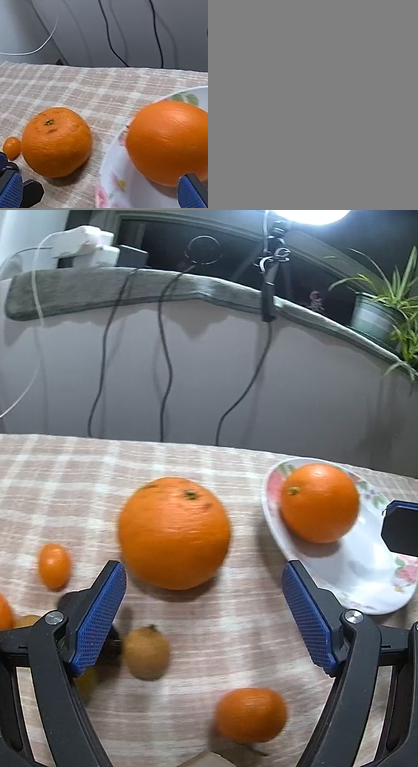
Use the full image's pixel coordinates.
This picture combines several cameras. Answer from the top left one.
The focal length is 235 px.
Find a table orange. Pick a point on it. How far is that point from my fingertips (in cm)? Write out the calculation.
Where the fingertips would meet: at (100, 177), depth ~ 12.9 cm
Table orange: at (57, 141), depth ~ 21.2 cm
Ahead = object depth - fingertip depth = 21.2 - 12.9 = 8.3 cm
Right of the fingertips ~ -3.9 cm
Down from the fingertips ~ -1.0 cm
Distance = sqrt(ahead**2 + right**2 + down**2) = sqrt(8.3**2 + (-3.9)**2 + (-1.0)**2) = 9.2 cm
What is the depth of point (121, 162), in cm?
19.8
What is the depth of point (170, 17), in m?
0.41
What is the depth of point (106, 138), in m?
0.26
